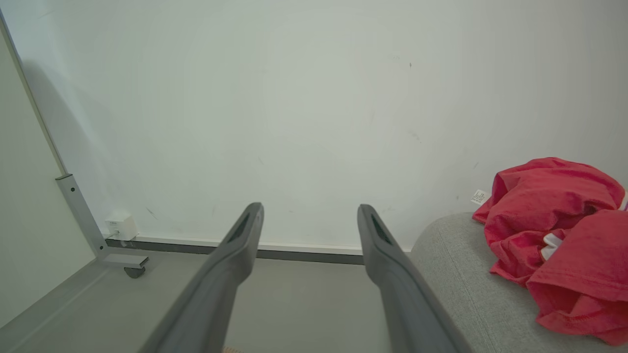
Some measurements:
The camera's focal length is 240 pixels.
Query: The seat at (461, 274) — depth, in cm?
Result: 32.6
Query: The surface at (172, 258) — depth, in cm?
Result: 92.3
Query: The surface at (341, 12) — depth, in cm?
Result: 52.2
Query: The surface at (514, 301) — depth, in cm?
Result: 25.9
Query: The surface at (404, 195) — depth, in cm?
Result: 68.3
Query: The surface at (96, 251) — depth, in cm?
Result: 79.9
